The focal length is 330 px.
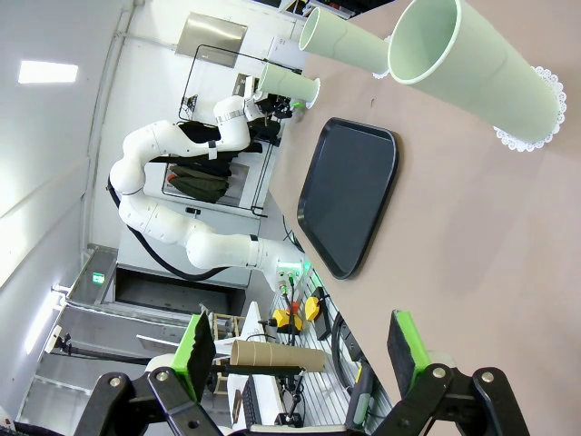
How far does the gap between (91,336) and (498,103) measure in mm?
3886

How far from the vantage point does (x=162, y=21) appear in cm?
338.9

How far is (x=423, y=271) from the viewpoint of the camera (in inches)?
15.15

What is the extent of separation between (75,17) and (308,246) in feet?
10.22

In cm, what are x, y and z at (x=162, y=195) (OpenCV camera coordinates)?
(-177.1, -44.9, 424.3)

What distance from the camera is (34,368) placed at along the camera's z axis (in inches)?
96.19

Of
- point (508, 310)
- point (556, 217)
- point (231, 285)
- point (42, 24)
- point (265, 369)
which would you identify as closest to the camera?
point (556, 217)

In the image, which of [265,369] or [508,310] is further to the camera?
[265,369]

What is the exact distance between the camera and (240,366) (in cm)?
77.4

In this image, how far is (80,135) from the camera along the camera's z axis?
10.101 feet

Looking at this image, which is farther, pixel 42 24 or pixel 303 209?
pixel 42 24

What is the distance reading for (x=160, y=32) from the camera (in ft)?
11.28

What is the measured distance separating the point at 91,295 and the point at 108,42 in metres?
3.11

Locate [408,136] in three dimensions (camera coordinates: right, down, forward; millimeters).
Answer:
(173, -138, 459)

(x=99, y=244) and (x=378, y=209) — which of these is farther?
(x=99, y=244)

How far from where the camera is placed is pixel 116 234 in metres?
4.21

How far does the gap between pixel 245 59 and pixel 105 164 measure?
2315 mm

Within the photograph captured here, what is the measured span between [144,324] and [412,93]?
3828 millimetres

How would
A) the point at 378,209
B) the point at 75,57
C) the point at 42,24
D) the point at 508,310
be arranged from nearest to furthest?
the point at 508,310
the point at 378,209
the point at 42,24
the point at 75,57

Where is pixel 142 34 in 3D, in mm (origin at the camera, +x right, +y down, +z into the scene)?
(-1925, -2490, 3376)

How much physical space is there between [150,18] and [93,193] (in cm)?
246.9

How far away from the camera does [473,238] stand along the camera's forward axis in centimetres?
31.8

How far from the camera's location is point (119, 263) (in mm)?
4303
